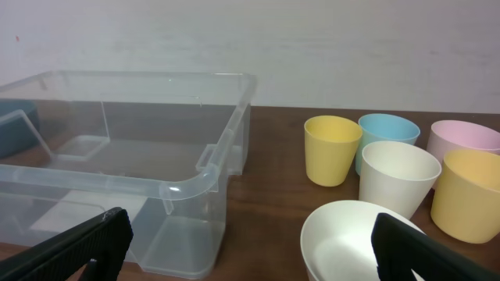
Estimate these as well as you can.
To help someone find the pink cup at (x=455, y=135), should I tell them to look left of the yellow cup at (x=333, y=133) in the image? no
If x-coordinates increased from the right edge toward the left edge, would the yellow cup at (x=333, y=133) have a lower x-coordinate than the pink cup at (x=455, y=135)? no
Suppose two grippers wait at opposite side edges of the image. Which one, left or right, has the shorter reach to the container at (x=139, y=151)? left
